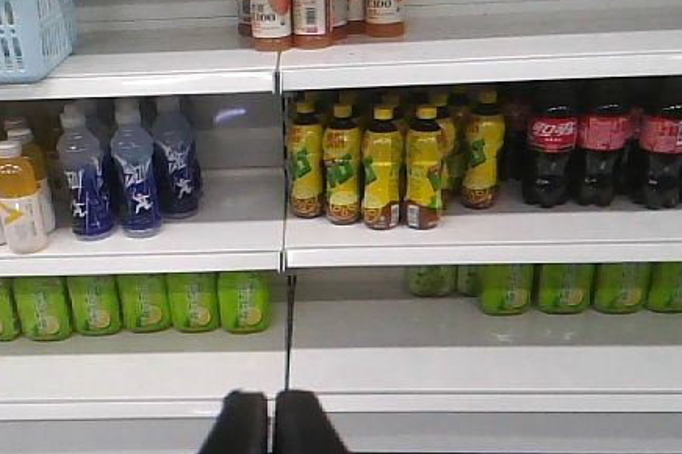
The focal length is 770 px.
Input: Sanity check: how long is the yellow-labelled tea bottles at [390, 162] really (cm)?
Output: close to 20.7 cm
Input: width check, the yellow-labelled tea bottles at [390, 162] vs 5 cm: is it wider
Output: Yes
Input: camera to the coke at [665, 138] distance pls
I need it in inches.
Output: 50.2 in from the camera.
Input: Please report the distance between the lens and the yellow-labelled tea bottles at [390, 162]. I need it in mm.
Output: Roughly 1260 mm from the viewpoint.
